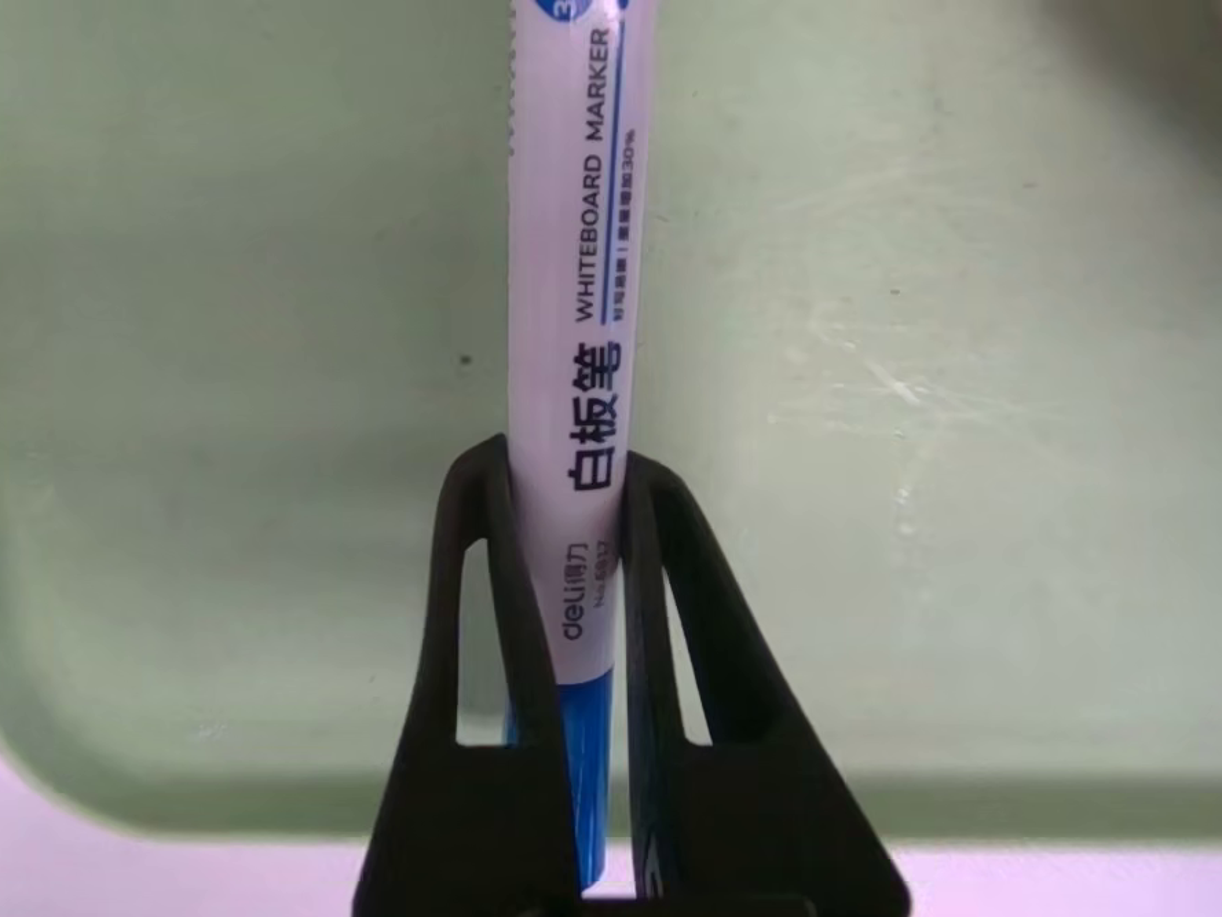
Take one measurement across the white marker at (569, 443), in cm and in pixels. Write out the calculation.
Real size ≈ 1.7 cm
Edge pixels: (509, 442), (627, 444)
Size in the image = sqrt((627 - 509)^2 + (444 - 442)^2) = 118 px
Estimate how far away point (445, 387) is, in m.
0.147
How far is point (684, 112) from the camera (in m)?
0.132
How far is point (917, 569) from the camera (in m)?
0.155
